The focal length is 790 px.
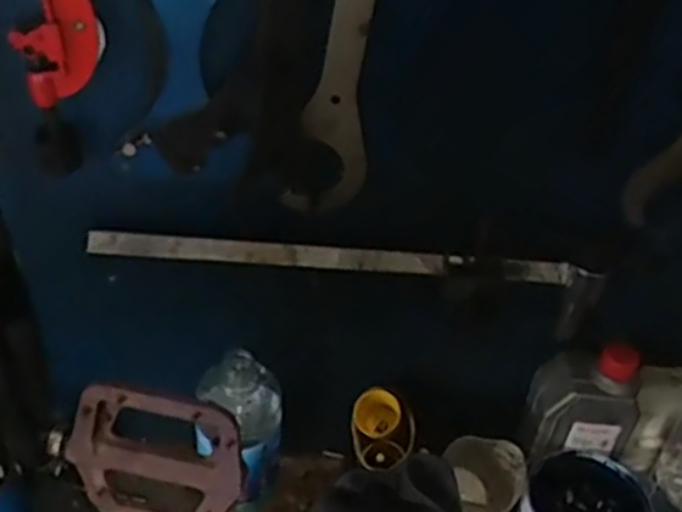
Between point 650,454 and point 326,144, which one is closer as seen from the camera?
point 326,144

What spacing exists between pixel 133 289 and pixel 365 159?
233 mm

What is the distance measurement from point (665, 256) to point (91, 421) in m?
0.44

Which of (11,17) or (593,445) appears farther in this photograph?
(593,445)

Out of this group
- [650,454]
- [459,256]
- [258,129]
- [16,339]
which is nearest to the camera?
[16,339]

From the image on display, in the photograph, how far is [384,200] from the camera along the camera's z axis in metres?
0.63

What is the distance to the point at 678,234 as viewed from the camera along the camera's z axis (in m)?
0.60

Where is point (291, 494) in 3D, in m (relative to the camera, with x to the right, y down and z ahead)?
(-0.046, 0.220, 0.731)

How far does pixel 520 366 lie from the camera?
70.3cm

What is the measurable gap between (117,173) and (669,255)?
16.50 inches

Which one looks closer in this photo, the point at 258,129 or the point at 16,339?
the point at 16,339

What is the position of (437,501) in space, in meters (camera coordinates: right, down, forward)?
(0.078, 0.199, 0.642)

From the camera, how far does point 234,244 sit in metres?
0.60

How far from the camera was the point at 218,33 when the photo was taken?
51.8cm

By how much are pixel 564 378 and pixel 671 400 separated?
0.12 metres

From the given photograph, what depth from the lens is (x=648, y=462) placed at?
0.77 metres

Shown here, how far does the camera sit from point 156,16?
0.51 meters

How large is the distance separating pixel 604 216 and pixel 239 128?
279mm

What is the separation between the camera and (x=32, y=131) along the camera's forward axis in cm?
53.8

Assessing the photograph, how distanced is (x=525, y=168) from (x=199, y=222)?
0.25 metres

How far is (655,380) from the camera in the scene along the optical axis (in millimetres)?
694

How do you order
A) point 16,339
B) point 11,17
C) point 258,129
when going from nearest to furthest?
1. point 16,339
2. point 11,17
3. point 258,129

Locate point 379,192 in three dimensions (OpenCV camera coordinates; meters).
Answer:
(0.030, -0.051, 0.626)
